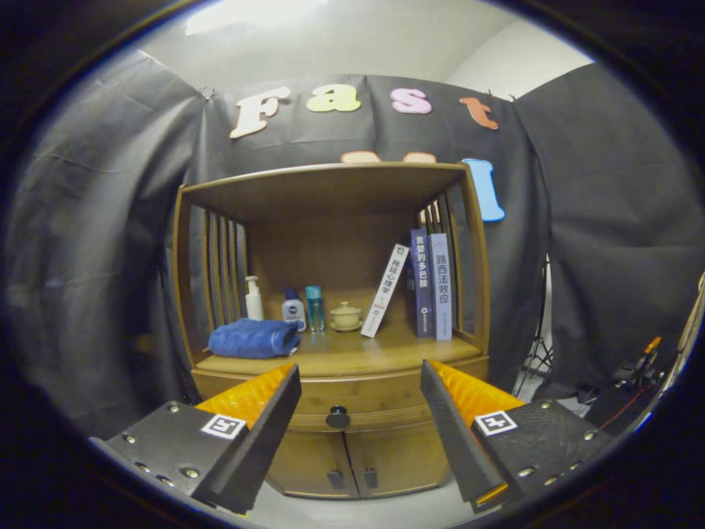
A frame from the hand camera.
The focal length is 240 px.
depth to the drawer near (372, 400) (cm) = 33
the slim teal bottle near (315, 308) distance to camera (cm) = 62
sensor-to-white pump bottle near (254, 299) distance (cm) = 59
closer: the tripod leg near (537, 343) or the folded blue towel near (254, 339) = folded blue towel
